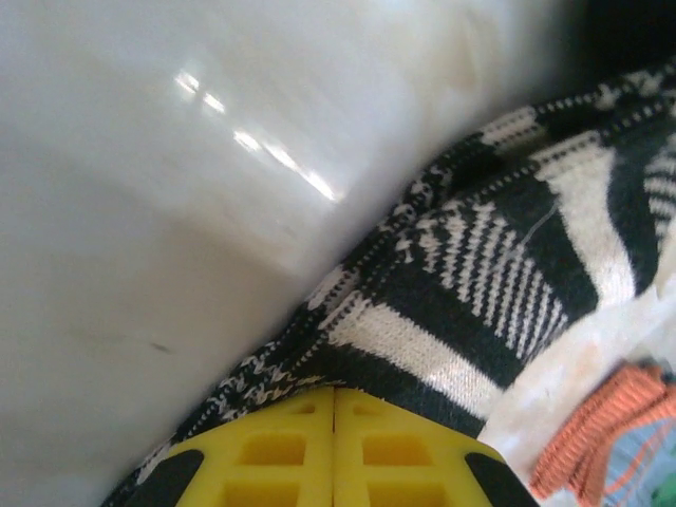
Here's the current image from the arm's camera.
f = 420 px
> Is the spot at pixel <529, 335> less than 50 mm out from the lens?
no
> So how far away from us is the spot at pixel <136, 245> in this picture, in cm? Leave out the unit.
6.1
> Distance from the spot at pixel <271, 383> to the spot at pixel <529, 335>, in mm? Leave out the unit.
64
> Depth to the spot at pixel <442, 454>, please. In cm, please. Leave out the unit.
6.4
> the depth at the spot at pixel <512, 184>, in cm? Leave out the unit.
7.3
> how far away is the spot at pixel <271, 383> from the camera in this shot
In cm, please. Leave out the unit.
7.5
